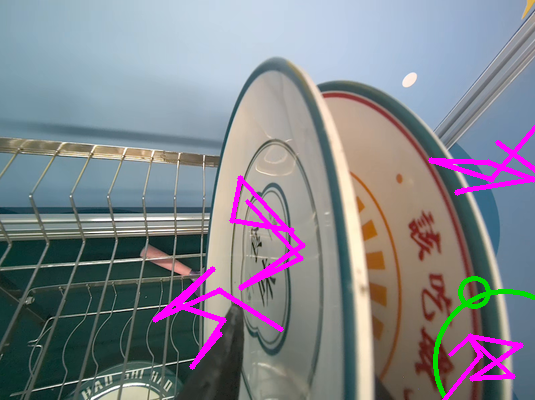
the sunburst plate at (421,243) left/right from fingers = 5 cm to the right.
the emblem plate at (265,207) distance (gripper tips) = 6 cm.
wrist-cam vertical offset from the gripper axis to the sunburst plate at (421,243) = 4 cm up.
